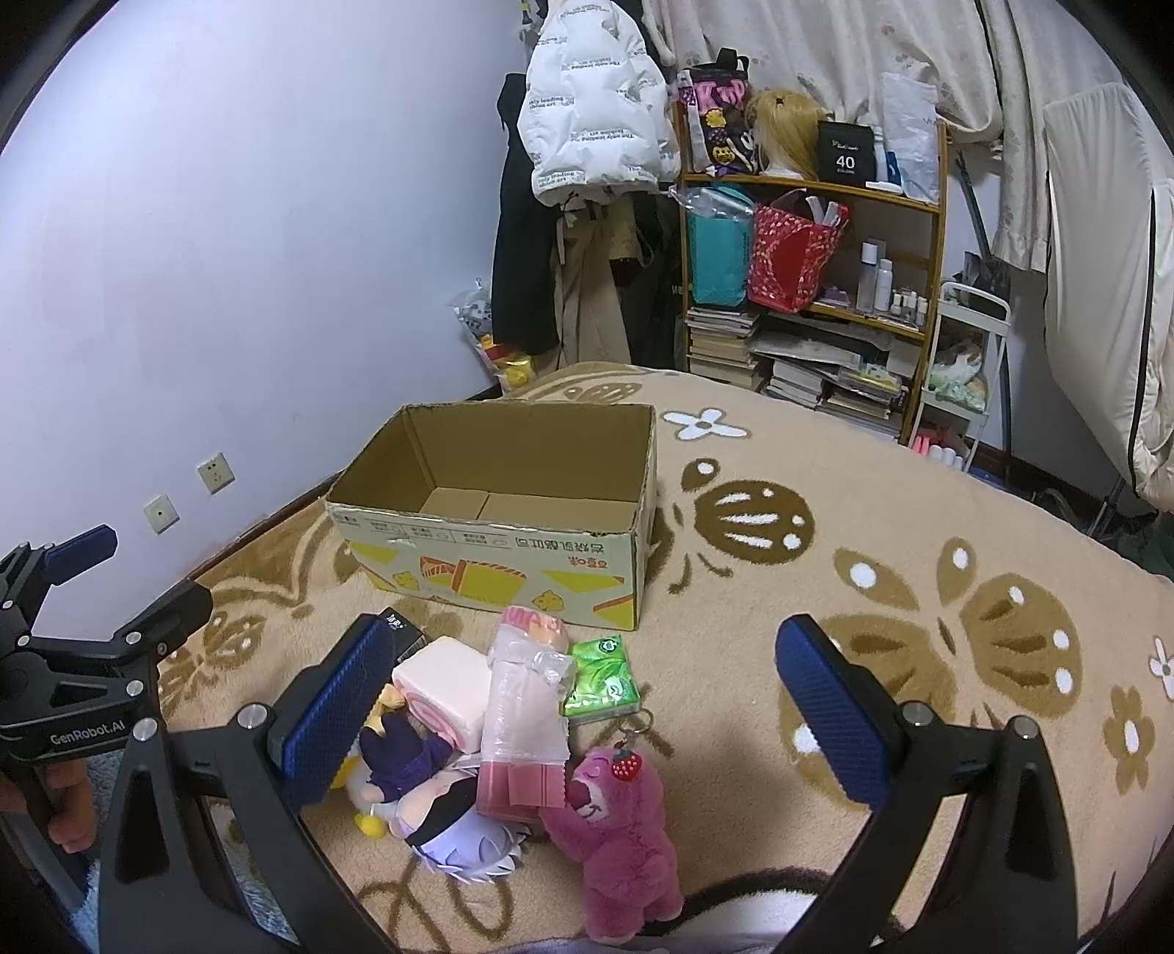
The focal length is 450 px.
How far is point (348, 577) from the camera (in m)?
0.403
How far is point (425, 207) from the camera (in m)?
1.084
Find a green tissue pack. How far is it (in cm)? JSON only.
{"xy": [605, 690], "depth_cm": 27.0}
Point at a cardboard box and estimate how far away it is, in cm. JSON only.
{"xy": [483, 505], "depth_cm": 45.5}
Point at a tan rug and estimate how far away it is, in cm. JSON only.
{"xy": [955, 544], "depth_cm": 34.5}
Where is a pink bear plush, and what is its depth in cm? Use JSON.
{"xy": [609, 826], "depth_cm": 18.6}
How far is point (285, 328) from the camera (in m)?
0.948
